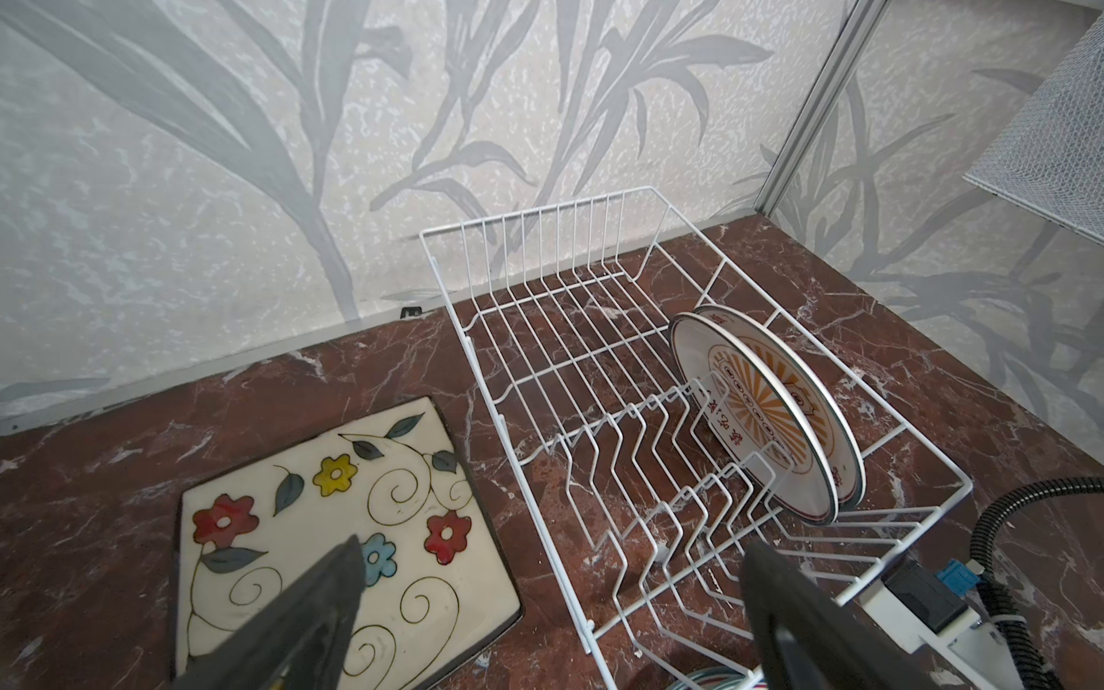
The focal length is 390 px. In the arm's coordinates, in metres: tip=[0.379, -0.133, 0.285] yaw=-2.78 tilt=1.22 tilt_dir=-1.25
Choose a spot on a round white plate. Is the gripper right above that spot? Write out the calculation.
Round white plate: pixel (753, 413)
Spot straight below the gripper: (510, 679)
Error right in the image ≈ 0.188 m
Error up in the image ≈ 0.151 m
Image right, in the arm's axes = (cos(yaw), sin(yaw)) = (cos(-2.78), sin(-2.78)) = (-0.935, -0.354)
Image up, in the arm's axes = (-sin(yaw), cos(yaw)) = (0.354, -0.935)
Move = error right · image right + error up · image up = 0.188 · (-0.935, -0.354) + 0.151 · (0.354, -0.935) = (-0.122, -0.208) m
Target = tip + move = (0.379, -0.133) + (-0.122, -0.208) = (0.257, -0.341) m
Distance to move = √((-0.122)² + (-0.208)²) = 0.241 m
Lined up (within 0.02 m)? 0.241 ≥ 0.02, so no
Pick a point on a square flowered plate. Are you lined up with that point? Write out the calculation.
Square flowered plate: pixel (377, 482)
Spot straight below the gripper: (510, 679)
Error right in the image ≈ -0.126 m
Error up in the image ≈ 0.125 m
Image right, in the arm's axes = (cos(yaw), sin(yaw)) = (cos(-2.78), sin(-2.78)) = (-0.935, -0.354)
Image up, in the arm's axes = (-sin(yaw), cos(yaw)) = (0.354, -0.935)
Move = error right · image right + error up · image up = -0.126 · (-0.935, -0.354) + 0.125 · (0.354, -0.935) = (0.162, -0.072) m
Target = tip + move = (0.379, -0.133) + (0.162, -0.072) = (0.541, -0.205) m
Distance to move = √(0.162² + (-0.072)²) = 0.177 m
Lined up (within 0.02 m)? 0.177 ≥ 0.02, so no
